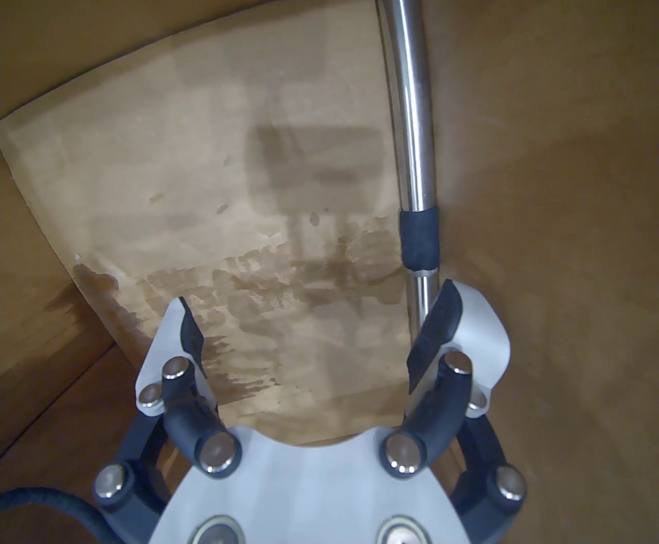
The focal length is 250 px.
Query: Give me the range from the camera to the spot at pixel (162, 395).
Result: 7.5 cm
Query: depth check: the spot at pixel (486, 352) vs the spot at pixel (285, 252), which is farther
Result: The spot at pixel (285, 252)
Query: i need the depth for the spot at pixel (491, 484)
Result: 6.0 cm
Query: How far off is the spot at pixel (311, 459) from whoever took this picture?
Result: 5.6 cm
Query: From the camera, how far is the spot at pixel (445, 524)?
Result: 4.9 cm
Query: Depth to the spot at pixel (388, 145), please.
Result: 14.7 cm
